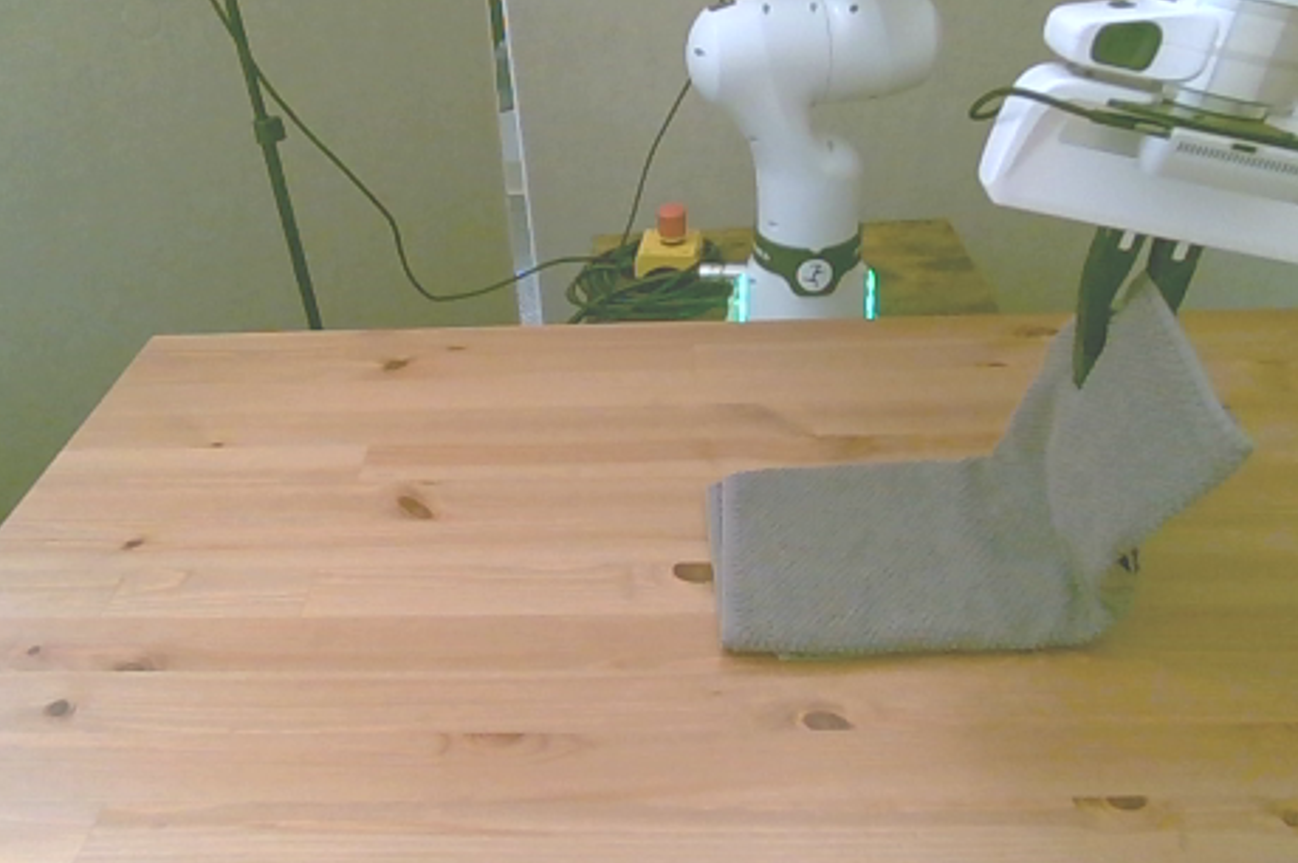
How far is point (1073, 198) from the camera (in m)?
0.59
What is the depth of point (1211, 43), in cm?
52.9
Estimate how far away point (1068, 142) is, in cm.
57.9
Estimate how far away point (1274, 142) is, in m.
0.57
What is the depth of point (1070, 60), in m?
0.55
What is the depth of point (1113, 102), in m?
0.56
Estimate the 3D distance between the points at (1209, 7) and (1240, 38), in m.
0.02
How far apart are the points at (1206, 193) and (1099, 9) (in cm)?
11.3
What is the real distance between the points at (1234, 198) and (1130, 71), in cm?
9.7
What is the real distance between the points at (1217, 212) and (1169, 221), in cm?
2.4
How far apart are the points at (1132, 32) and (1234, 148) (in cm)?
9.0
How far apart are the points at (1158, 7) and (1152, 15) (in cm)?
1.1
